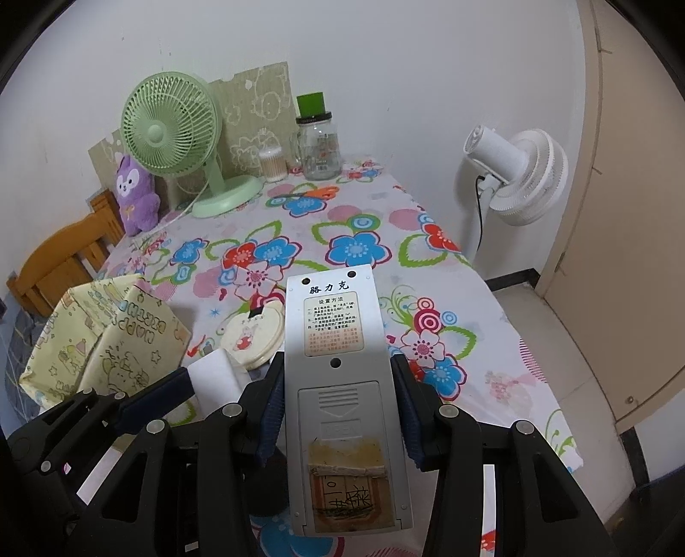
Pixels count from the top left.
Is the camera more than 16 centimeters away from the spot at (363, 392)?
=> no
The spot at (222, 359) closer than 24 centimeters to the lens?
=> yes
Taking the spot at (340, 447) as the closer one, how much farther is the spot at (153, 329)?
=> approx. 11.7 centimeters
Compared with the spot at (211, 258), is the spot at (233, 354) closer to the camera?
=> yes
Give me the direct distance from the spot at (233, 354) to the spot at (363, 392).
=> approx. 16.2 centimeters
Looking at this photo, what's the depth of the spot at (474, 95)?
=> approx. 50.7 centimeters
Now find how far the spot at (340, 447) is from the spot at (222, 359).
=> approx. 7.7 centimeters
